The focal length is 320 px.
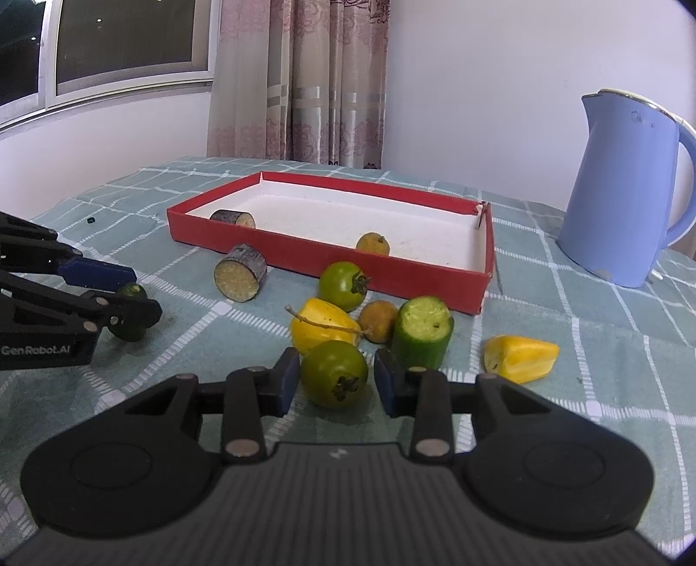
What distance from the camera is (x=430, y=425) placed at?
65 millimetres

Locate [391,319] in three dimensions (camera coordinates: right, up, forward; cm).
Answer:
(3.3, -2.7, 19.5)

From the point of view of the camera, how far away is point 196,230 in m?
0.297

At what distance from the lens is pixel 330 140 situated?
1023 mm

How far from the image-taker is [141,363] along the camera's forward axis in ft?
0.568

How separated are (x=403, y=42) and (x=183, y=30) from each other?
2.752 ft

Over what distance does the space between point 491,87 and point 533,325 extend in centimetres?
108.8

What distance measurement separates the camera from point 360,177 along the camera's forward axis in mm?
560

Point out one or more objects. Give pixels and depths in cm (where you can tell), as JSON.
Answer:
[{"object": "yellow wedge", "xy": [520, 359], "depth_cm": 16.0}, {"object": "cut cucumber stub", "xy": [422, 333], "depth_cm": 16.7}, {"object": "small brown fruit", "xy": [379, 320], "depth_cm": 19.4}, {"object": "blue kettle", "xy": [627, 192]}, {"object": "green tomato", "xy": [335, 379], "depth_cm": 14.4}, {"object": "yellow fruit", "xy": [312, 336]}]

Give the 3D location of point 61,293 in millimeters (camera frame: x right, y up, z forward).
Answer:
(-126, -8, 109)

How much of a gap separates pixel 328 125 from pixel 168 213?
0.787 metres

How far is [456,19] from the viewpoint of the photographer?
868 millimetres

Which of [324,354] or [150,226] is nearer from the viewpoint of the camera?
[324,354]

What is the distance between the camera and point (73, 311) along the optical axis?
0.364 feet

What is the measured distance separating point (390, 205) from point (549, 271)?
0.210 m

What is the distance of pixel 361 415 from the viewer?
6.11 inches

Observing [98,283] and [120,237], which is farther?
[120,237]

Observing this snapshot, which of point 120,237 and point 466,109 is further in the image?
point 466,109
